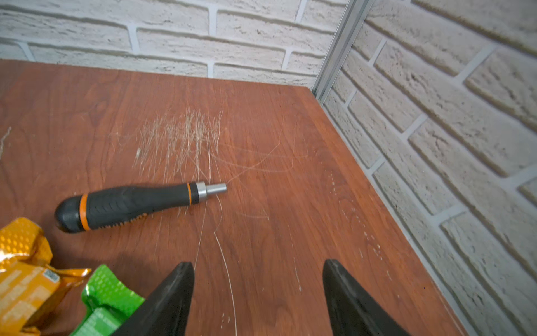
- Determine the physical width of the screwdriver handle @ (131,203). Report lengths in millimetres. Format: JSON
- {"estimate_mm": 32}
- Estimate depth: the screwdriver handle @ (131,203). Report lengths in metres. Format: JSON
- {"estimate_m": 0.175}
